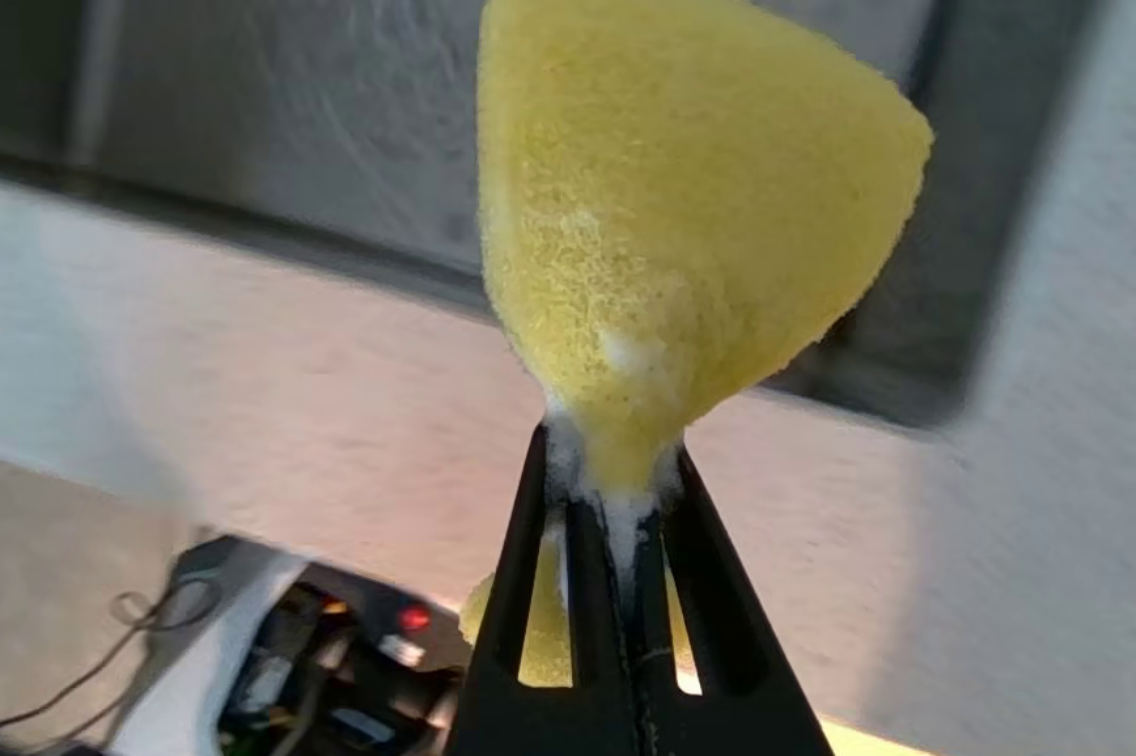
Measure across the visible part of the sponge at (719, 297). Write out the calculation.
Actual size: about 4.6 cm
Edge pixels: (488, 297), (861, 297)
Apparent size = 861 - 488 = 373 px
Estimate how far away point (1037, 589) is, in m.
0.272
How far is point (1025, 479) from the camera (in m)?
0.268
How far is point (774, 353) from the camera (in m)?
0.101
